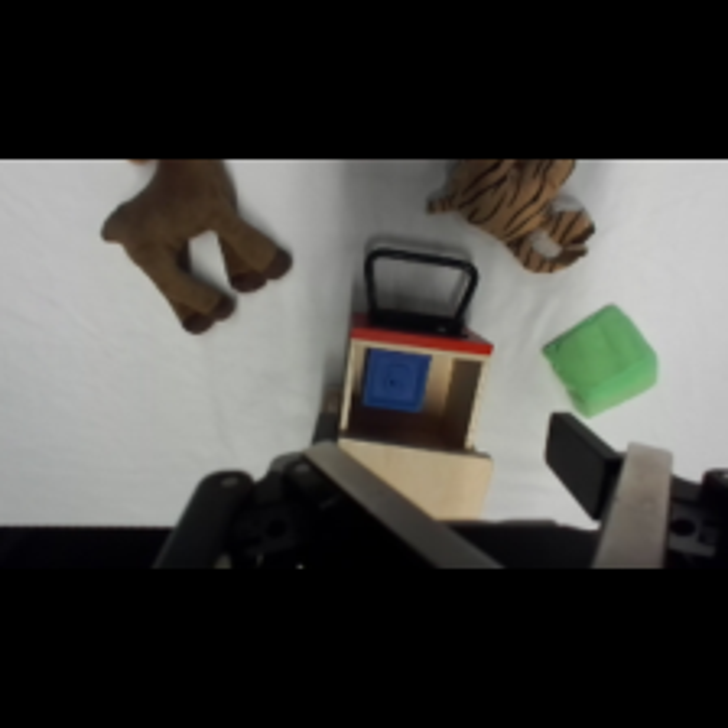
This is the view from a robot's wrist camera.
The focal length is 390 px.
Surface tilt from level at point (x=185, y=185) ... 12 degrees
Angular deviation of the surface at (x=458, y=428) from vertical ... 1 degree
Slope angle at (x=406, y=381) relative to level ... 7 degrees
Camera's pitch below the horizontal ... 69 degrees
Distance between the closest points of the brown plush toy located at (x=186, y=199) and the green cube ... 27.0cm
